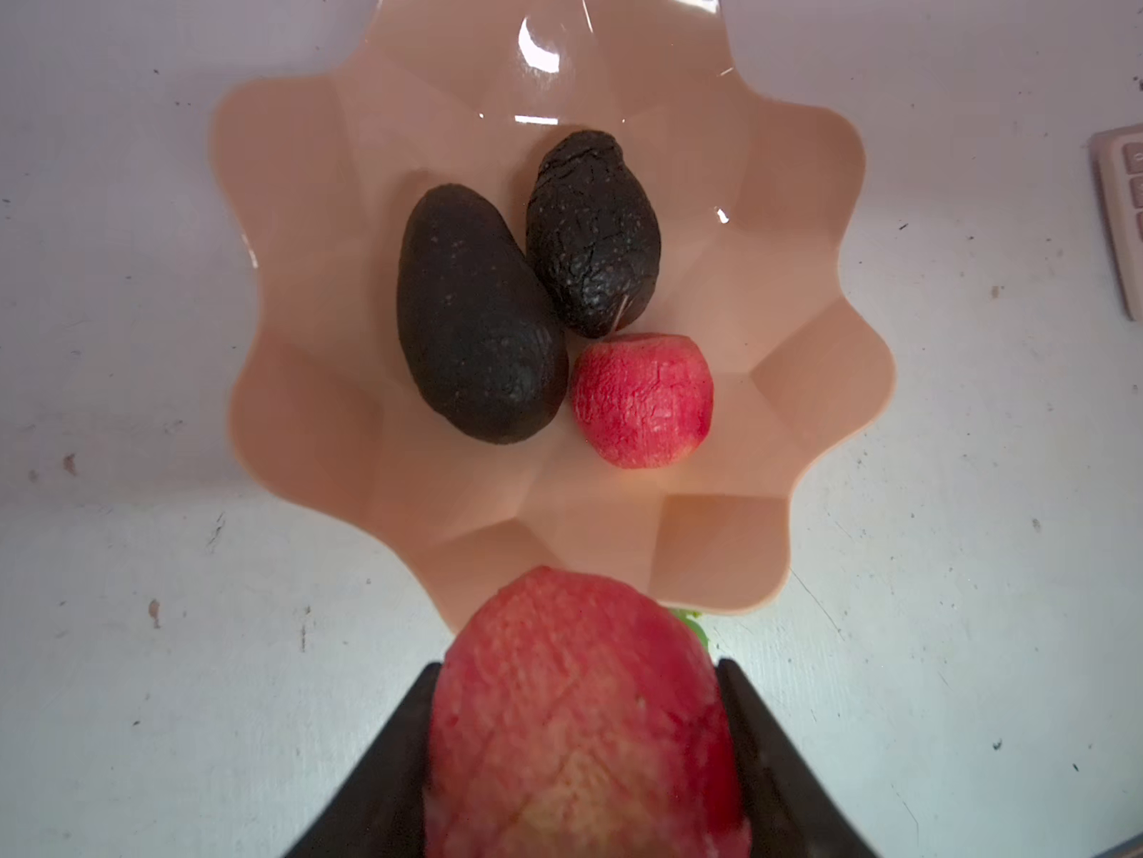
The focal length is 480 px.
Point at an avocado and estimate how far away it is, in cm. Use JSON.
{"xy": [481, 334], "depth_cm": 17.0}
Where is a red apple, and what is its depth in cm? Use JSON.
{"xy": [644, 380], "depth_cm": 19.1}
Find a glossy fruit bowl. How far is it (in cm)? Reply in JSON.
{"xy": [467, 84], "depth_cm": 20.2}
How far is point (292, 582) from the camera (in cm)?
20.3
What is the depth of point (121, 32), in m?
0.207
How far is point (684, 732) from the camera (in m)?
0.075
